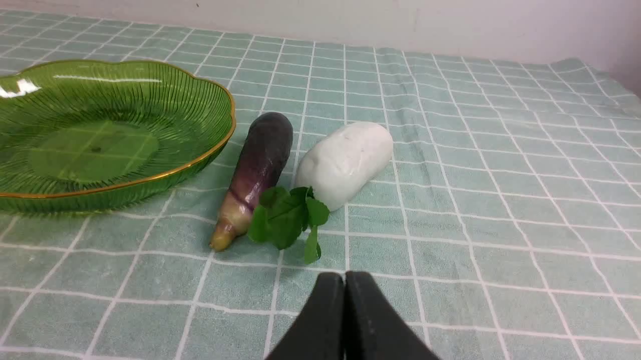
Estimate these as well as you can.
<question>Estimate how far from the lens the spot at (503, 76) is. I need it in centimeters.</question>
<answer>70.0</answer>
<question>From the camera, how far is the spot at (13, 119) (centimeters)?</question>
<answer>42.3</answer>
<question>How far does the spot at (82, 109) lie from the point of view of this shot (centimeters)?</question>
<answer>46.2</answer>
